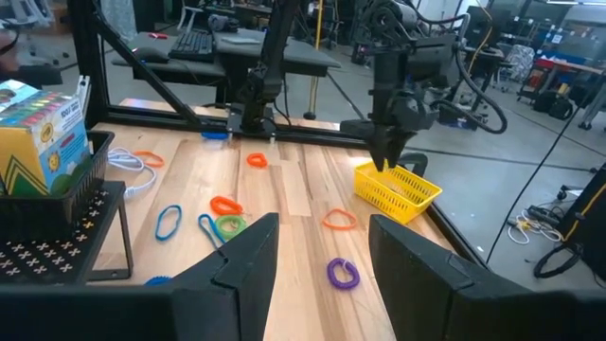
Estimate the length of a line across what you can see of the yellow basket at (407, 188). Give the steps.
Actual size ≈ 14.8 cm
Edge pixels: (355, 170), (425, 208)
Size in pixels = √((425 - 355)² + (208 - 170)²) = 80 px
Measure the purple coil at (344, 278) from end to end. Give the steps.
Actual size ≈ 5.2 cm
Edge pixels: (335, 258), (350, 289)
Size in pixels = √((350 - 335)² + (289 - 258)²) = 34 px
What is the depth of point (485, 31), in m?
3.629
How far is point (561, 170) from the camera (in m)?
3.411
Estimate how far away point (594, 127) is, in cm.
497.2
